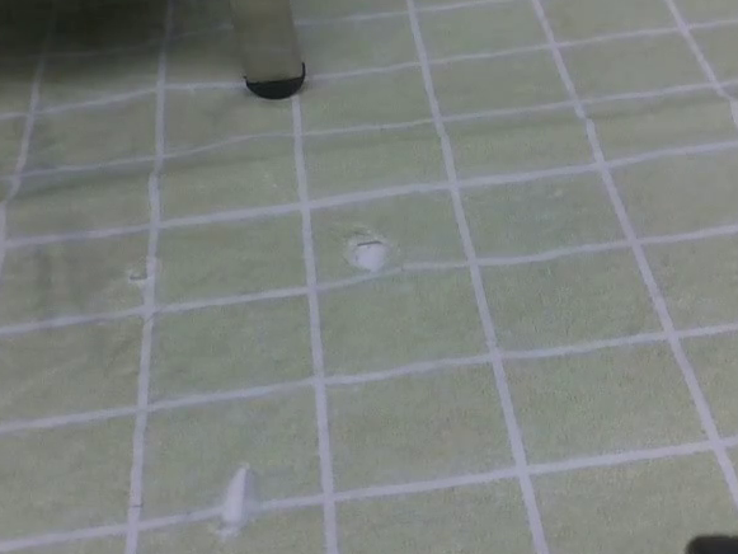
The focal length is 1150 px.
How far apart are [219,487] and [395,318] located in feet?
0.258

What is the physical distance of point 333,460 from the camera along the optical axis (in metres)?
0.312

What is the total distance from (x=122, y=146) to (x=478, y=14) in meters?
0.160

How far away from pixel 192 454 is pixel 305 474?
34mm

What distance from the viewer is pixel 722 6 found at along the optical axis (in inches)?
18.77

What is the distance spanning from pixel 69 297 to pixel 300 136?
4.34 inches

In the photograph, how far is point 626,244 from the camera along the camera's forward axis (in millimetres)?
369

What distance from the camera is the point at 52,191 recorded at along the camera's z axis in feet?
1.410

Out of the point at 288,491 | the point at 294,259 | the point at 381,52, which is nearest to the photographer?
the point at 288,491

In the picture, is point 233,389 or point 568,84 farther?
point 568,84

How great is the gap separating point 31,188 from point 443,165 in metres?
0.153

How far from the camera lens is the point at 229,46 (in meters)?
0.497

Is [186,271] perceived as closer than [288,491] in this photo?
No

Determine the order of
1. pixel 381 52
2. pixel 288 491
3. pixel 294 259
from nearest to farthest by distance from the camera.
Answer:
pixel 288 491 → pixel 294 259 → pixel 381 52

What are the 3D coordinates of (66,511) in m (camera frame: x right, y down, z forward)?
(-0.082, 0.064, 0.311)

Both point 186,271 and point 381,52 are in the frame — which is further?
point 381,52

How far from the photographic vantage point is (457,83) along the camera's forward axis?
0.456 meters

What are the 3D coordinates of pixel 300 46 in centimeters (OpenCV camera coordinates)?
(-2.9, -9.7, 49.3)

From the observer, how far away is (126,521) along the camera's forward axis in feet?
1.002

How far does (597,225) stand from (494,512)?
4.82 inches

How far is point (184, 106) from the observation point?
465 millimetres

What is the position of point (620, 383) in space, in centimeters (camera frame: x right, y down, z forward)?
(7.1, 3.0, 32.3)

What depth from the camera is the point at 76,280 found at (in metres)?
0.387
